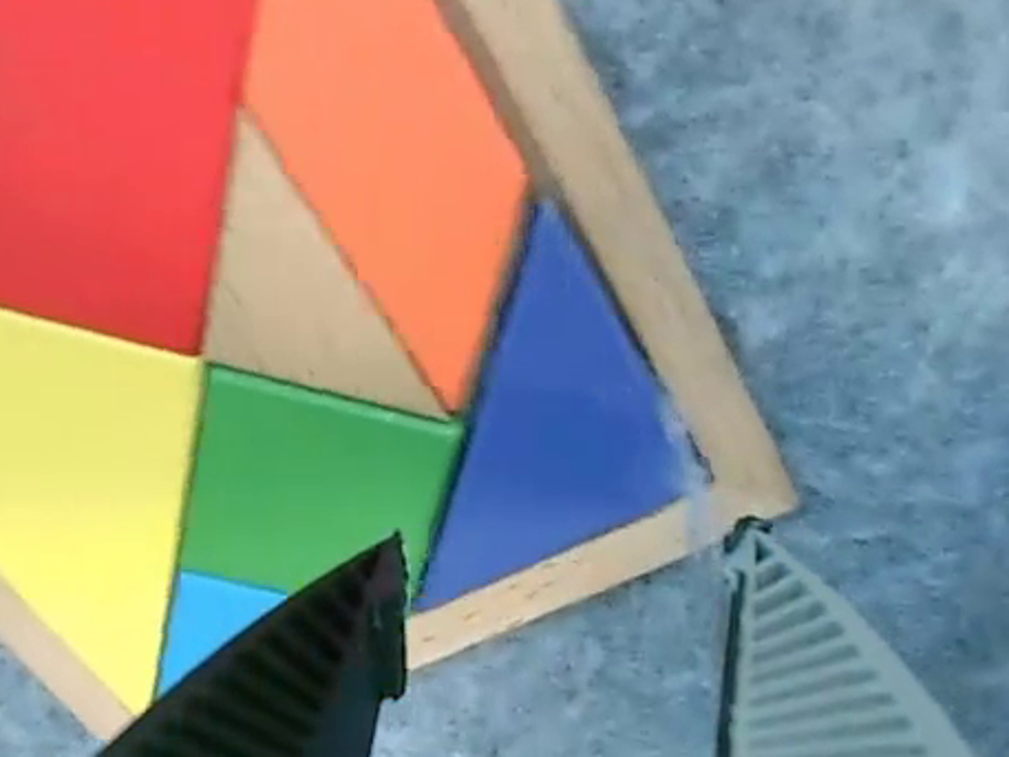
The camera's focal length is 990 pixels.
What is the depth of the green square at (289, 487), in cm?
13.9
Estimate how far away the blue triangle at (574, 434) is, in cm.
14.3
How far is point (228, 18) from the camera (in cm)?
11.4
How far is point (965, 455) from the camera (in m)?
0.148
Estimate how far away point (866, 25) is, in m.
0.121
